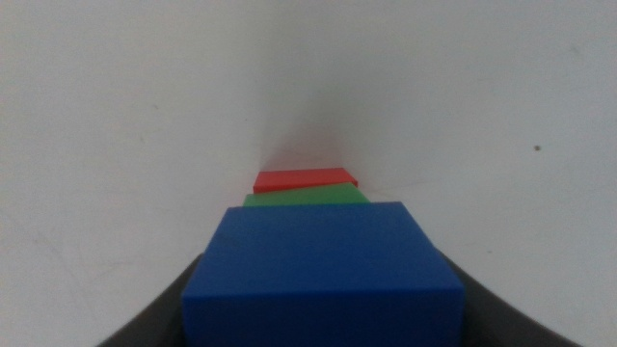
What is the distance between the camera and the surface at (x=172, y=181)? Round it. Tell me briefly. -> 25 cm from the camera.
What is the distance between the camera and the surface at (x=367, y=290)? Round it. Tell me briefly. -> 10 cm from the camera.
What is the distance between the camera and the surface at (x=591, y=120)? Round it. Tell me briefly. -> 27 cm from the camera.
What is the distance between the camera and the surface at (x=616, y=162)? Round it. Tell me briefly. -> 27 cm from the camera.
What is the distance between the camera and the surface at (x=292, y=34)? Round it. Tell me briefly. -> 25 cm from the camera.
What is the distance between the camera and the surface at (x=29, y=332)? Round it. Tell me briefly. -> 26 cm from the camera.
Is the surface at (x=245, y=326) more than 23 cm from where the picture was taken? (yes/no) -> no
